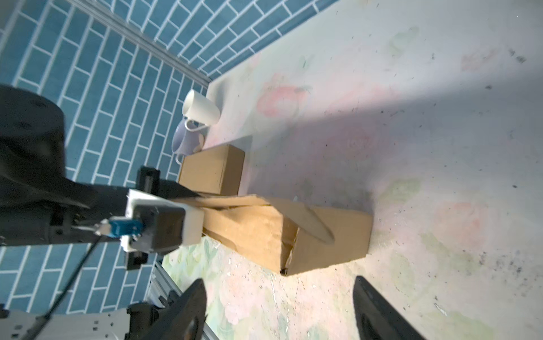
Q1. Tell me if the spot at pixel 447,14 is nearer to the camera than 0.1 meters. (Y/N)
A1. N.

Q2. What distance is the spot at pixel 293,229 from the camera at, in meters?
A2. Roughly 0.147 meters.

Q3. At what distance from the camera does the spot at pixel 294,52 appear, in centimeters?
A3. Roughly 46.9 centimeters.

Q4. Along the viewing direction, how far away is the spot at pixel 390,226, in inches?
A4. Roughly 9.7 inches.

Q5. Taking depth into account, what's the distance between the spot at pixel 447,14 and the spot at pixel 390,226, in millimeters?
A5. Roughly 281 millimeters.

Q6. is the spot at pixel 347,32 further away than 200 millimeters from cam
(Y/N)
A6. Y.

